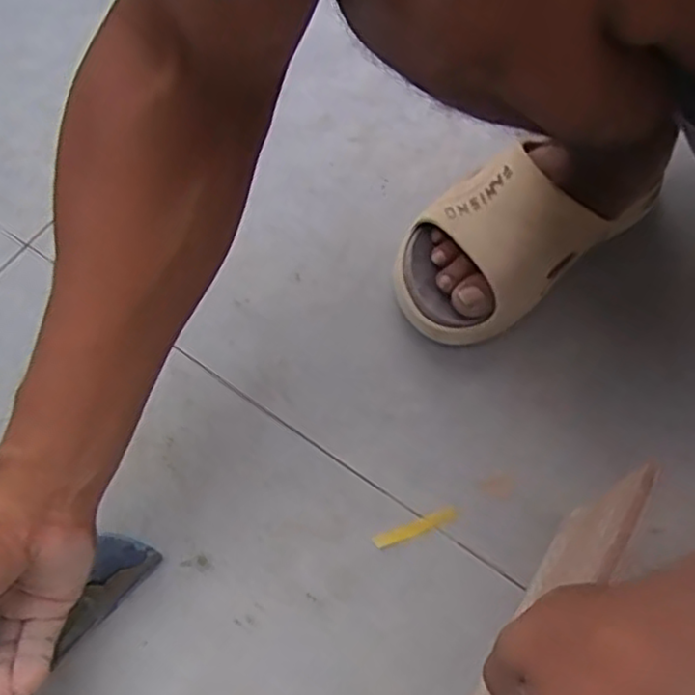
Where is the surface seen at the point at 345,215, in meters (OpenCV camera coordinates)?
(-0.002, -0.108, 0.582)

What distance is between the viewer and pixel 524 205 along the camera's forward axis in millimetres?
504

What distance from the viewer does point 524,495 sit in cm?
47.8

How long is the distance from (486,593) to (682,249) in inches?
13.22

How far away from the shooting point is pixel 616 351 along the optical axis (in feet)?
1.80

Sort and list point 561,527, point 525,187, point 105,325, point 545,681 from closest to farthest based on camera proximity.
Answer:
point 545,681 → point 105,325 → point 561,527 → point 525,187

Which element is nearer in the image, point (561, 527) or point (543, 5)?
point (543, 5)

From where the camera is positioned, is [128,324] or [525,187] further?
[525,187]

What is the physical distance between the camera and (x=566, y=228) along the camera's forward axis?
0.50 m

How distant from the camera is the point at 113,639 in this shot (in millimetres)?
421

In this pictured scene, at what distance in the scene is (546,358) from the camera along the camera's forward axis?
532mm

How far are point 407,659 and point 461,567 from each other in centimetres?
7.0

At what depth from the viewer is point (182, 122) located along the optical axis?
0.32 meters

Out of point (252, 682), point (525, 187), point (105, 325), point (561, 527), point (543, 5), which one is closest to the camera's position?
point (543, 5)

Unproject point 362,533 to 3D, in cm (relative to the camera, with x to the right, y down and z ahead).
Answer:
(1.0, 12.5, 45.7)

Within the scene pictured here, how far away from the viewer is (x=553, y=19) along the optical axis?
0.24 metres

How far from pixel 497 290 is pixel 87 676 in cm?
37.2

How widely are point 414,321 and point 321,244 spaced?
0.11m

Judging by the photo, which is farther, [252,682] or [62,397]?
[252,682]

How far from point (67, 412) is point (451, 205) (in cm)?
31.7

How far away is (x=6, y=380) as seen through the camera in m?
0.49

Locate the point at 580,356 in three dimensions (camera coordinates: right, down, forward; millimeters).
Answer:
(180, 8, 539)

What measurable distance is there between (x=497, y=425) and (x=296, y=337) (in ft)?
0.53
